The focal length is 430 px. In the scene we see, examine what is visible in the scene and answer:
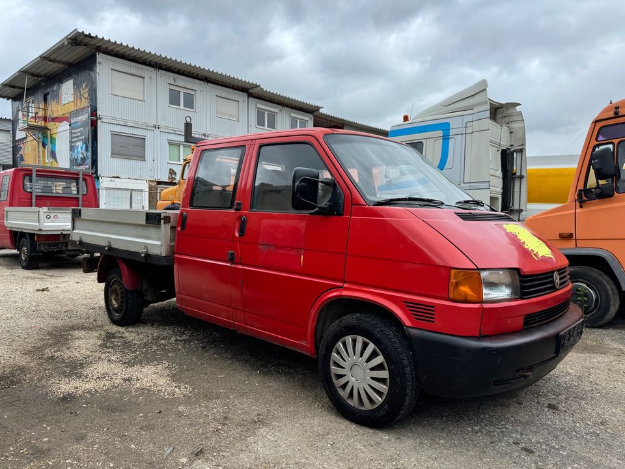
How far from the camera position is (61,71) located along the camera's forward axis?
71.4ft

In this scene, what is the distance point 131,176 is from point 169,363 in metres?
18.1

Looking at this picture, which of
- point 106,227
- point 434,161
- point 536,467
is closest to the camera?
point 536,467

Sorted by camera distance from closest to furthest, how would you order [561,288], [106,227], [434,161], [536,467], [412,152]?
[536,467] → [561,288] → [412,152] → [106,227] → [434,161]

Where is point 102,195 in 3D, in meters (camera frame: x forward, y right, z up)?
(19.58, -9.50, 1.75)

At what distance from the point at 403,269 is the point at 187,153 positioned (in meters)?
22.1

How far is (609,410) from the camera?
132 inches

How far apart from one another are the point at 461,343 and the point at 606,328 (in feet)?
14.0

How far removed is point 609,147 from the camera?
16.9 feet

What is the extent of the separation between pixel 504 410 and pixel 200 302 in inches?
111

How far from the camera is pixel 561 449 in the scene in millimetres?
2775

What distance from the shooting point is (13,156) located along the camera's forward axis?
28312 millimetres

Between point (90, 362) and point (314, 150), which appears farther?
point (90, 362)

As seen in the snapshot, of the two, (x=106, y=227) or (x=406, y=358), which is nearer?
(x=406, y=358)

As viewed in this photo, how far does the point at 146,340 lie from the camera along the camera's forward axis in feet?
16.3

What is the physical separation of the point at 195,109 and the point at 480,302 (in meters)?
22.4

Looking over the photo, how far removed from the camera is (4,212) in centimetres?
1119

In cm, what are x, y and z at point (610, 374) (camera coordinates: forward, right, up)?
(406, 279, -132)

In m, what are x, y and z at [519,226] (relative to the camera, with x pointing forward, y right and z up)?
(3.23, 1.54, 0.06)

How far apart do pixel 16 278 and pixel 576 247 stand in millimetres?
10346

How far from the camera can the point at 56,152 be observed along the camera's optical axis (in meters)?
22.6

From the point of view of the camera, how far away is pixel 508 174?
27.6 ft

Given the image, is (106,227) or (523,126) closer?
(106,227)
